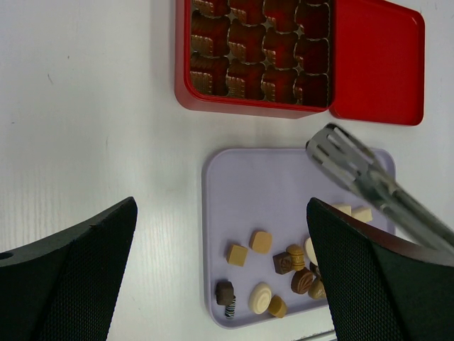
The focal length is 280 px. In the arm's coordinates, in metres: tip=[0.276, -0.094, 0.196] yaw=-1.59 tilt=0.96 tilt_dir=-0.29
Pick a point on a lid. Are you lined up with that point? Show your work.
Lid: at (379, 57)
Spot straight below the gripper: (168, 192)
Error right in the image ≈ 0.321 m
Error up in the image ≈ 0.203 m
Image right, in the arm's axes = (cos(yaw), sin(yaw)) = (cos(-1.59), sin(-1.59)) = (-0.019, -1.000)
Image up, in the arm's axes = (-sin(yaw), cos(yaw)) = (1.000, -0.019)
Move = error right × image right + error up × image up = 0.321 × (-0.019, -1.000) + 0.203 × (1.000, -0.019) = (0.197, -0.325) m
Goal = tip + move = (0.276, -0.094) + (0.197, -0.325) = (0.473, -0.419) m
Distance to move = √(0.197² + (-0.325)²) = 0.380 m
Lined up (within 0.02 m)? 0.380 ≥ 0.02, so no
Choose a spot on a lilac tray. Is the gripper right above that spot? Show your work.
Lilac tray: at (256, 188)
Spot straight below the gripper: (168, 192)
Error right in the image ≈ 0.111 m
Error up in the image ≈ 0.003 m
Image right, in the arm's axes = (cos(yaw), sin(yaw)) = (cos(-1.59), sin(-1.59)) = (-0.019, -1.000)
Image up, in the arm's axes = (-sin(yaw), cos(yaw)) = (1.000, -0.019)
Move = error right × image right + error up × image up = 0.111 × (-0.019, -1.000) + 0.003 × (1.000, -0.019) = (0.001, -0.111) m
Goal = tip + move = (0.276, -0.094) + (0.001, -0.111) = (0.277, -0.205) m
Distance to move = √(0.001² + (-0.111)²) = 0.111 m
Lined up (within 0.02 m)? 0.111 ≥ 0.02, so no
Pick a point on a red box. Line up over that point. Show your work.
Red box: at (374, 74)
Spot straight below the gripper: (168, 192)
Error right in the image ≈ 0.312 m
Error up in the image ≈ 0.175 m
Image right, in the arm's axes = (cos(yaw), sin(yaw)) = (cos(-1.59), sin(-1.59)) = (-0.019, -1.000)
Image up, in the arm's axes = (-sin(yaw), cos(yaw)) = (1.000, -0.019)
Move = error right × image right + error up × image up = 0.312 × (-0.019, -1.000) + 0.175 × (1.000, -0.019) = (0.169, -0.315) m
Goal = tip + move = (0.276, -0.094) + (0.169, -0.315) = (0.445, -0.409) m
Distance to move = √(0.169² + (-0.315)²) = 0.357 m
Lined up already (within 0.02 m)? 0.357 ≥ 0.02, so no
